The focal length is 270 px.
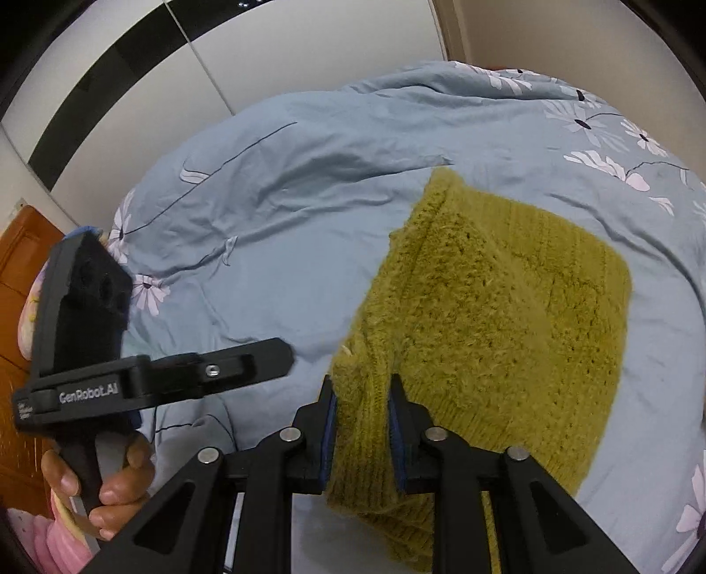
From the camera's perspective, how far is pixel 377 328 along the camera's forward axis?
0.121 m

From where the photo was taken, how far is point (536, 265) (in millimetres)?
149

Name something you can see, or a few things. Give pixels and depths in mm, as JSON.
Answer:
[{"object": "mustard-green knit sweater", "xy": [508, 309], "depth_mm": 126}, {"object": "blue duvet", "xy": [265, 221], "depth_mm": 426}]

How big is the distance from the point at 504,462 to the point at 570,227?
17.2 centimetres

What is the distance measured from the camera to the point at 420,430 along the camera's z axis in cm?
7.9

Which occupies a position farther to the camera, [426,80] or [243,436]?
[426,80]

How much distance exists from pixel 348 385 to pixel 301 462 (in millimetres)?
41

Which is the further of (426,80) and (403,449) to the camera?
(426,80)

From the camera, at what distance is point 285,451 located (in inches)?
2.68

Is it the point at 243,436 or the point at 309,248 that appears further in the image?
the point at 309,248

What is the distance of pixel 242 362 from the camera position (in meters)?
0.109

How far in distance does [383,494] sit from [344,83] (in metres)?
1.318

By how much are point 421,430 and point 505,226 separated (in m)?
0.155

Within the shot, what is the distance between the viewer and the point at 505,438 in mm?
108

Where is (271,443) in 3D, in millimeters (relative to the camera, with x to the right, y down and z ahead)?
(-25, 40, 71)

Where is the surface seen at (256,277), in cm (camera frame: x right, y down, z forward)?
(-14.8, -4.5, 38.0)

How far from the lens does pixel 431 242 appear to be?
0.441 ft

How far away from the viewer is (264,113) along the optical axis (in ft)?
1.253
